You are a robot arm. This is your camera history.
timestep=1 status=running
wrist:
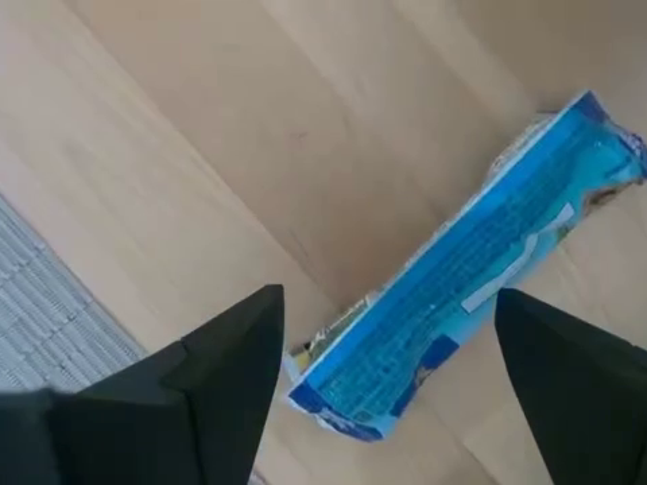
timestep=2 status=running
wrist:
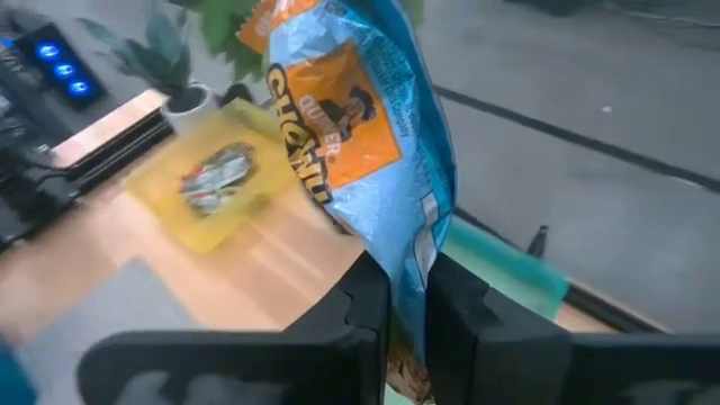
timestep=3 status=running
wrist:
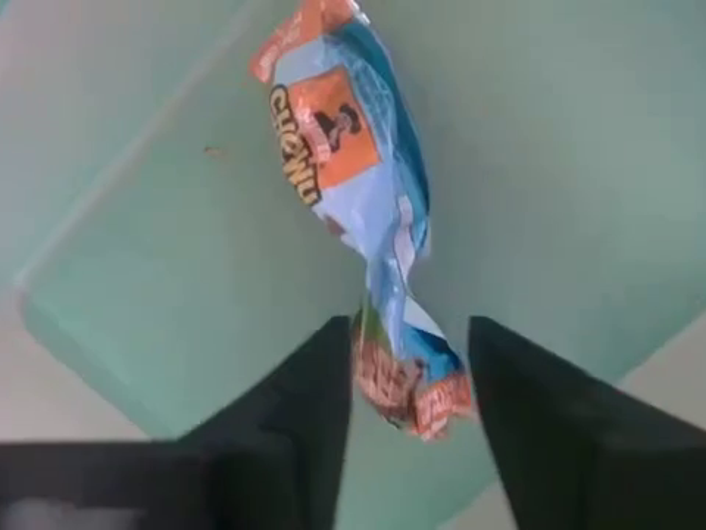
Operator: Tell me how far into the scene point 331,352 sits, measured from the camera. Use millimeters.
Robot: About 82 millimetres.
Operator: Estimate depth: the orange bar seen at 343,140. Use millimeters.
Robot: About 113 millimetres.
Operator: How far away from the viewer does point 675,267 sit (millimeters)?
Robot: About 140 millimetres.
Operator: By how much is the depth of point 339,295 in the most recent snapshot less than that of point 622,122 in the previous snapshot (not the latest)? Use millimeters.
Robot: 1630 millimetres.
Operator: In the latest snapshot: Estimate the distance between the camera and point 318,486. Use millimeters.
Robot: About 72 millimetres.
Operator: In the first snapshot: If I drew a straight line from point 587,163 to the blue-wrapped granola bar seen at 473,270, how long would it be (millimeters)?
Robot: About 39 millimetres.
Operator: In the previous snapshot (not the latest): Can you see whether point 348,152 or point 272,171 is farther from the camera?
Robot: Point 272,171.
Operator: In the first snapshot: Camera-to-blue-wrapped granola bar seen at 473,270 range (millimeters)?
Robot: About 108 millimetres.
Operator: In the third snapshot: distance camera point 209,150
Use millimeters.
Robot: About 142 millimetres.
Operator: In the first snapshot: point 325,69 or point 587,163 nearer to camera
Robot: Point 587,163.
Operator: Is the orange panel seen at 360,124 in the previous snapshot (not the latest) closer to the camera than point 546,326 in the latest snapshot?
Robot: Yes.
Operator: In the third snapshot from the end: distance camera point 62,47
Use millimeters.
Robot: About 142 millimetres.
